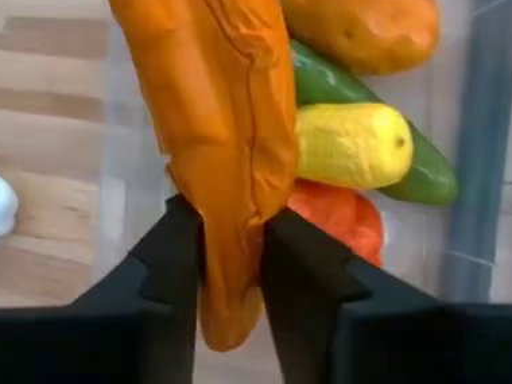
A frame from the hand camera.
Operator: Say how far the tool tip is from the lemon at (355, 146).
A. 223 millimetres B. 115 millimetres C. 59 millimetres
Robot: B
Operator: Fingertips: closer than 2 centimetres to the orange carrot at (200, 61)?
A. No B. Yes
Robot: A
